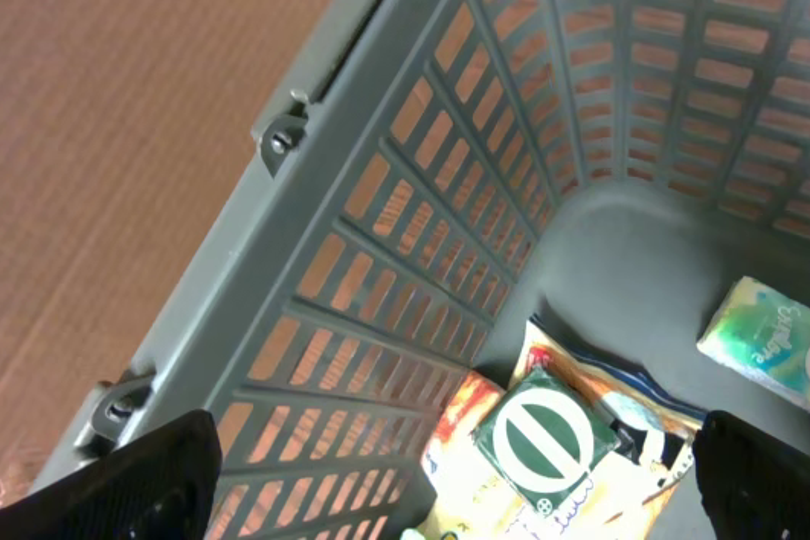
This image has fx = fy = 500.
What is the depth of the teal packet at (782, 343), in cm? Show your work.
Actual size ≈ 5.2 cm
Opposite edges: (761, 383), (803, 305)
Apparent size = sqrt((803 - 761)^2 + (383 - 305)^2) = 89 px
Depth = focal length * actual size / apparent size = 500 * 5.2 / 89 = 29.2 cm
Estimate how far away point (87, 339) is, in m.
0.269
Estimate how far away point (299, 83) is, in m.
0.163
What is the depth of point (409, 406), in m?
0.303
